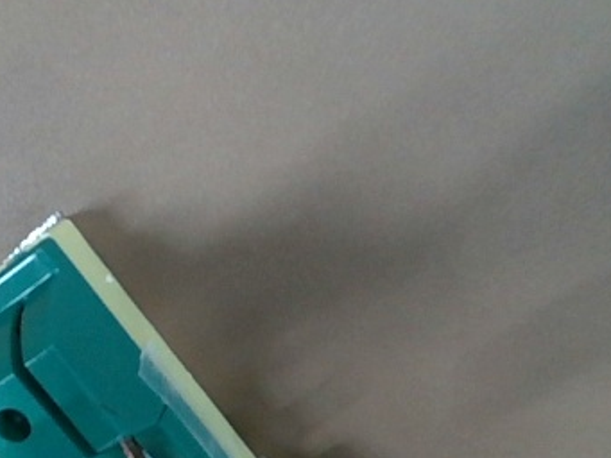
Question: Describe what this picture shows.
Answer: A green object with a pale yellow edge sits in the lower left corner, against a plain grayish-brown surface with soft shadows.

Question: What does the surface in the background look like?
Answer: A plain, grayish-brown surface

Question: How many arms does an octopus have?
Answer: An octopus has eight arms.

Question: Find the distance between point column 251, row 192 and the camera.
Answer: approx. 18.1 centimeters

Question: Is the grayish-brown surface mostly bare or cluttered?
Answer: It is mostly bare.

